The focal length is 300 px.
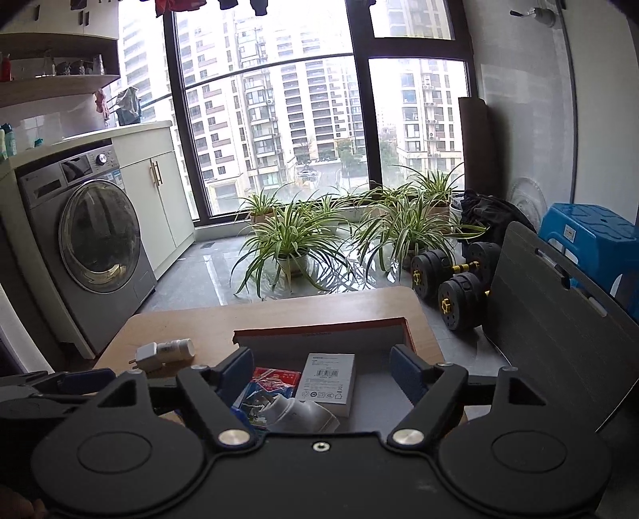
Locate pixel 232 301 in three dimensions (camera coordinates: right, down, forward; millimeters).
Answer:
(-394, 94, 1279)

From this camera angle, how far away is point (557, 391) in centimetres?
49.6

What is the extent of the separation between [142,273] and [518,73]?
7.037 feet

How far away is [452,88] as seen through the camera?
4.832 ft

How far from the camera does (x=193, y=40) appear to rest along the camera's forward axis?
4.461 feet

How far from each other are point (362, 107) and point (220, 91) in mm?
921

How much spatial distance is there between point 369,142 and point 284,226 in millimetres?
890

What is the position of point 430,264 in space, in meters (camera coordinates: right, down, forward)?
(0.386, -0.055, 1.008)

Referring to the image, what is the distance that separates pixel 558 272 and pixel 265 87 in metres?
1.817

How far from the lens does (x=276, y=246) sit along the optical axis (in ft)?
4.094

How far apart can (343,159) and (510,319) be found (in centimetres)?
143.7

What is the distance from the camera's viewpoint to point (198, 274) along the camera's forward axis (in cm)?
155.7

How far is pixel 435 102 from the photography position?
60.33 inches

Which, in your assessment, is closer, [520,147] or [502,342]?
[502,342]

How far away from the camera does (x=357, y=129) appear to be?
1.686m

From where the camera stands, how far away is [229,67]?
1484 mm

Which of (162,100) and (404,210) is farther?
(162,100)

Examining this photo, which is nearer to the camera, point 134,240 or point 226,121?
point 134,240

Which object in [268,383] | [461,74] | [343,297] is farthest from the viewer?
[461,74]

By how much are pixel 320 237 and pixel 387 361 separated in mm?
988

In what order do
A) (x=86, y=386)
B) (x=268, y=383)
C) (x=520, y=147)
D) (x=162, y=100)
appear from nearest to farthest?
(x=86, y=386)
(x=268, y=383)
(x=520, y=147)
(x=162, y=100)

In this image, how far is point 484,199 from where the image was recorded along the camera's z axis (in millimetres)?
1203

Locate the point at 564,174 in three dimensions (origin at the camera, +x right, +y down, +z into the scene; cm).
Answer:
(99.6, -43.5, 85.6)
